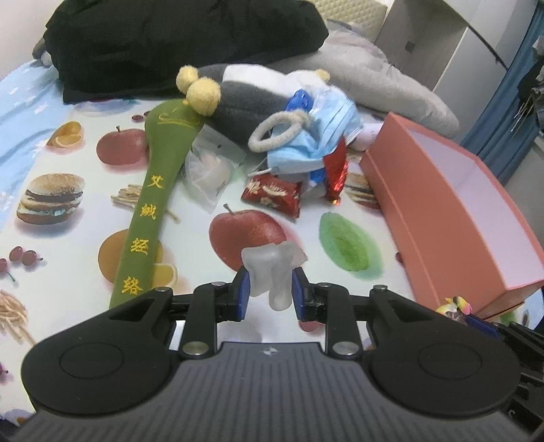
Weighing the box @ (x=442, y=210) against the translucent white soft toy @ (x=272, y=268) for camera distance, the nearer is the translucent white soft toy.
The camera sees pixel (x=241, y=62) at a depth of 0.432 meters.
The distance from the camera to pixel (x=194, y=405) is 0.040 meters.
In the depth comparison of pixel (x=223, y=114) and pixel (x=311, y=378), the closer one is pixel (x=311, y=378).
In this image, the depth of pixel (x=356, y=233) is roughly 0.329 meters.
